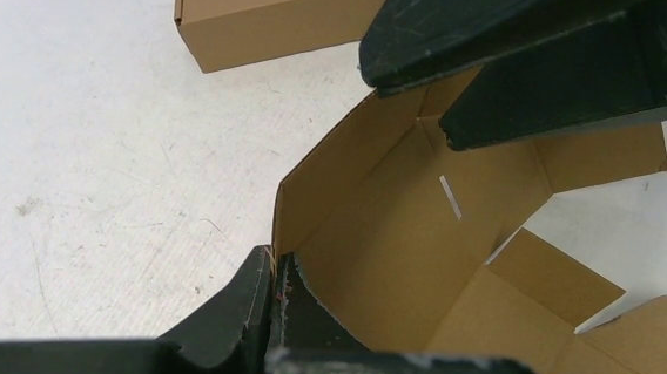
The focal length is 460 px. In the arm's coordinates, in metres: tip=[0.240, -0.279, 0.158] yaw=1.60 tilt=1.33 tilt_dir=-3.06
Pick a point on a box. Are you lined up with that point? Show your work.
Box: pixel (396, 221)
Where the gripper would land, going straight down: (333, 336)
Gap right in the picture ≈ 0.040 m
Gap up in the picture ≈ 0.034 m
Picture right, in the arm's axes = (cos(yaw), sin(yaw)) = (cos(1.60), sin(1.60)) = (-0.029, 1.000)
Picture up, in the arm's axes = (-sin(yaw), cos(yaw)) = (-1.000, -0.029)
Move = gap right × picture right + gap up × picture up = 0.040 × (-0.029, 1.000) + 0.034 × (-1.000, -0.029) = (-0.035, 0.039) m
Goal = tip + move = (0.240, -0.279) + (-0.035, 0.039) = (0.205, -0.240) m
Length of the move = √((-0.035)² + 0.039²) = 0.052 m
Lined up (within 0.02 m)? 0.052 ≥ 0.02, so no
